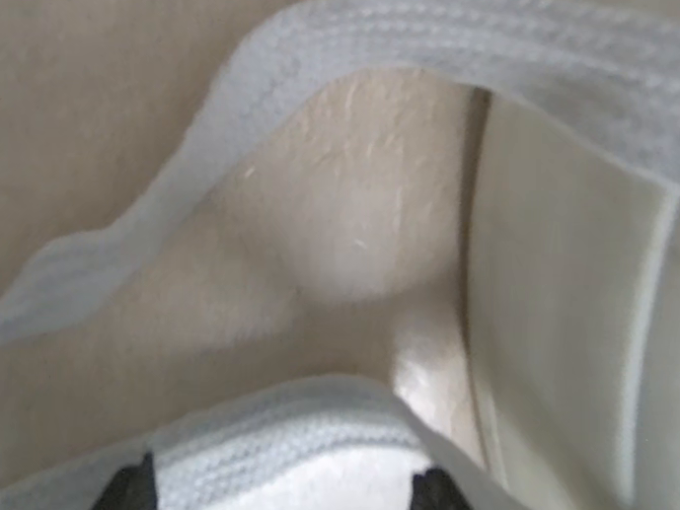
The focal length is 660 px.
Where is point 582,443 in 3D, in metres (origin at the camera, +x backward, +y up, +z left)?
(-0.098, -0.023, -0.032)

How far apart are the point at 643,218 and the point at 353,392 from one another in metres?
0.05

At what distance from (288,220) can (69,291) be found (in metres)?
0.03

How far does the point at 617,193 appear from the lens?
0.278 feet

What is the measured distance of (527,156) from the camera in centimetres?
9.5

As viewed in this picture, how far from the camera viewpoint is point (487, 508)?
100mm

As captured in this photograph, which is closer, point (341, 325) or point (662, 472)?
point (662, 472)

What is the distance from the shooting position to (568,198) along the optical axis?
91mm

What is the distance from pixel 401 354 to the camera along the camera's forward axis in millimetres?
118

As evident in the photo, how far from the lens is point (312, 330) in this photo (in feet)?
0.36

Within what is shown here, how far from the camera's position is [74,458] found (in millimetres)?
104

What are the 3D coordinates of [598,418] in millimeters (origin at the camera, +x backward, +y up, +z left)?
(-95, -19, -33)

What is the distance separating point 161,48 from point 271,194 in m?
0.03

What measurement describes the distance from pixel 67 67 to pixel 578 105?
65 mm

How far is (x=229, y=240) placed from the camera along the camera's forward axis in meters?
0.10

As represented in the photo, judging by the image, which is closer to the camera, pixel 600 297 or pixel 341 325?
pixel 600 297

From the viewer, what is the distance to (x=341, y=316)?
112 millimetres

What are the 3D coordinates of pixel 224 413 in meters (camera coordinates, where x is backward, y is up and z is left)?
(-0.109, -0.022, 0.019)
